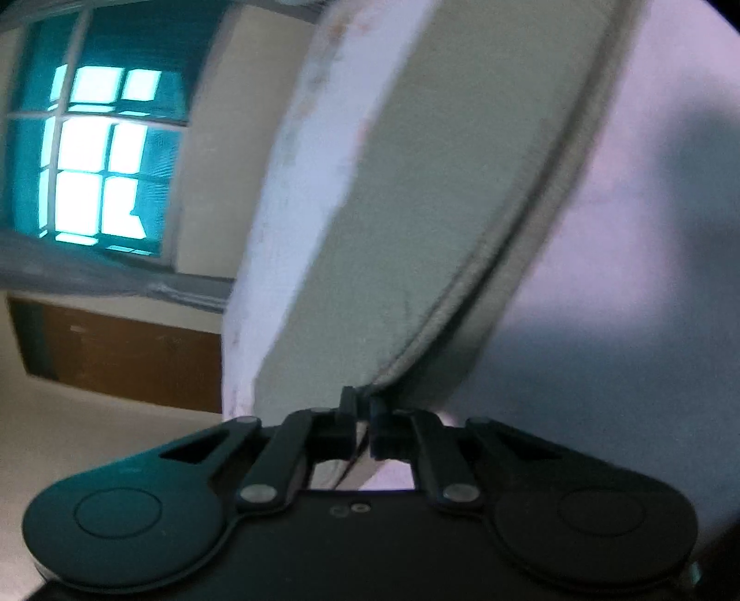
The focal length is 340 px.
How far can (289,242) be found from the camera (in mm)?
495

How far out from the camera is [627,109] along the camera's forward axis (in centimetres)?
7.5

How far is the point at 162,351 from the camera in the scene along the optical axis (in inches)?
82.76

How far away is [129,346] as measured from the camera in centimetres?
199.9

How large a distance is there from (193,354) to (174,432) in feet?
2.45

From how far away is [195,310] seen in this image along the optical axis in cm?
199.1

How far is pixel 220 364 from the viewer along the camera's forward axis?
229.3cm

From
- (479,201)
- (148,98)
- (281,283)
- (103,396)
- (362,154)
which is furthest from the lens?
(103,396)

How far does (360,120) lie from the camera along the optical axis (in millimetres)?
302

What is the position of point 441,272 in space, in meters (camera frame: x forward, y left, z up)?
(0.147, -0.033, 0.019)

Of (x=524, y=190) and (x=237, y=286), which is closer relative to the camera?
(x=524, y=190)

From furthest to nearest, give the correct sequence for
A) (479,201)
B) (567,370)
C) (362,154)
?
(362,154), (479,201), (567,370)

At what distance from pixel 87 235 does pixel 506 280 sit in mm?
2353

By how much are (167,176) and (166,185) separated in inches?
2.05

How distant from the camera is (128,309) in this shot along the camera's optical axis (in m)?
1.84

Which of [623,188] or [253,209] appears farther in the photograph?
[253,209]

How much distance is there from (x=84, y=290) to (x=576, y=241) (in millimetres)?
2239

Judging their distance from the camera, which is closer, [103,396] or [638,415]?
[638,415]

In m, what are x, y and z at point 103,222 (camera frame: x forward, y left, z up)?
(1.590, 1.576, 0.567)

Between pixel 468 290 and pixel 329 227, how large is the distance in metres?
0.21

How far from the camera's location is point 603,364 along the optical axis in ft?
0.28

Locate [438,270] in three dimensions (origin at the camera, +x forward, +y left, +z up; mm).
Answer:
(150, -33, 20)

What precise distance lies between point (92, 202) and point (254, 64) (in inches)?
48.35
